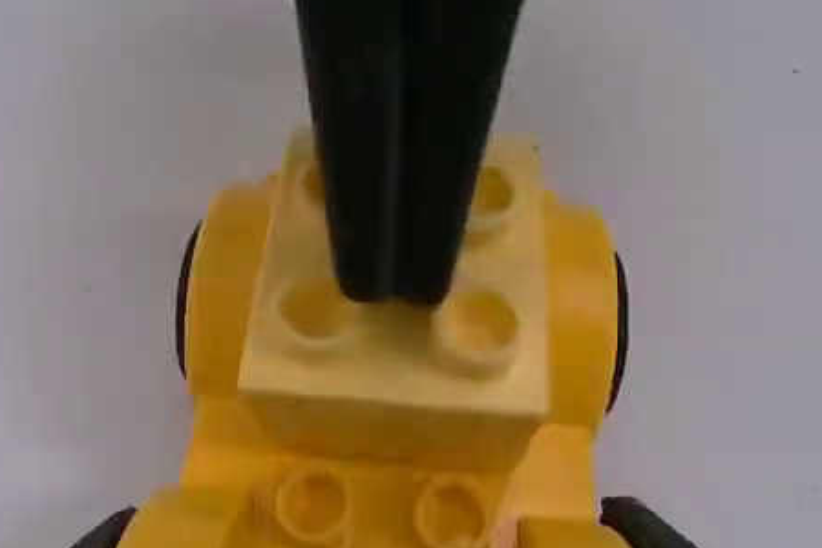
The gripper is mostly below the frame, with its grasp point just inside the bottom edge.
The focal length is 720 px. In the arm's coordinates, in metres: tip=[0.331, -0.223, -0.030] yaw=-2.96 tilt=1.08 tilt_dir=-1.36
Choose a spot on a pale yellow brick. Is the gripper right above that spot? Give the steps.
Pale yellow brick: at (391, 399)
Going straight down, the gripper lands at: (373, 543)
Offset right in the picture ≈ 0.004 m
Offset up in the picture ≈ 0.005 m
Picture right, in the arm's axes = (cos(yaw), sin(yaw)) = (cos(-2.96), sin(-2.96)) = (-0.984, -0.181)
Picture up, in the arm's axes = (-sin(yaw), cos(yaw)) = (0.181, -0.984)
Move = offset right · picture right + offset up · picture up = 0.004 · (-0.984, -0.181) + 0.005 · (0.181, -0.984) = (-0.003, -0.006) m
New position = tip + move = (0.331, -0.223) + (-0.003, -0.006) = (0.328, -0.229) m
Distance to move = √((-0.003)² + (-0.006)²) = 0.007 m
Lined up (within 0.02 m)? 0.007 < 0.02, so yes
